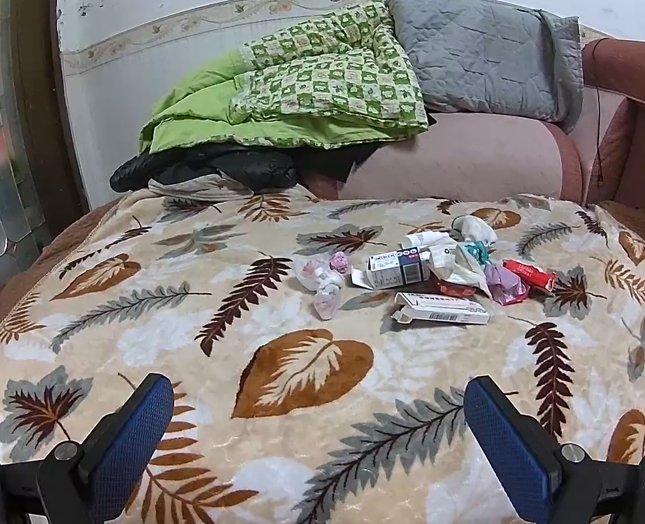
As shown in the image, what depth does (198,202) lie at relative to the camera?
75.1 centimetres

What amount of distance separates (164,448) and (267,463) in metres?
0.097

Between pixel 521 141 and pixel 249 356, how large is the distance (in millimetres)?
863

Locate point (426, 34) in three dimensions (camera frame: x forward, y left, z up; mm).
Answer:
(757, -278, 614)

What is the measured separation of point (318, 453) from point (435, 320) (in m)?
0.207

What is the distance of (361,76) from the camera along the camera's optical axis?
748 mm

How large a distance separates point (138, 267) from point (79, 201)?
85.3cm

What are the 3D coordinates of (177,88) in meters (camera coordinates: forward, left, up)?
(0.854, 0.417, 0.506)

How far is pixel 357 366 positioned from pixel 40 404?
1.218ft

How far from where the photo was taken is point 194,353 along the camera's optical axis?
0.359 metres

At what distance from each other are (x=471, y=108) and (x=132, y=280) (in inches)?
35.75

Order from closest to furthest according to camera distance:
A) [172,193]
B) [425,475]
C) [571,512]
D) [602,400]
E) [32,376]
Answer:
[571,512] → [425,475] → [602,400] → [32,376] → [172,193]

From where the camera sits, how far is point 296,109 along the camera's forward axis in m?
0.738

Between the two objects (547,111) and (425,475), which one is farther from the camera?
(547,111)

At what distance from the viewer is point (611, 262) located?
48.1 centimetres

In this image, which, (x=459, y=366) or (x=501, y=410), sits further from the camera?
(x=459, y=366)

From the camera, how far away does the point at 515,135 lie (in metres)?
0.793

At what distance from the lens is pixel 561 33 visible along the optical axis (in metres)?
0.645

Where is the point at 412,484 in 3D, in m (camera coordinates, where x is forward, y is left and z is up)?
(0.230, -0.072, -0.177)

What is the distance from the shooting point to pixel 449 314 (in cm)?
38.3

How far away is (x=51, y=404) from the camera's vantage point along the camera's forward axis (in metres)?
0.278

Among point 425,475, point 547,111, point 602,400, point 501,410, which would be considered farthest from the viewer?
point 547,111

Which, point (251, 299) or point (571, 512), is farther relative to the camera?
point (251, 299)
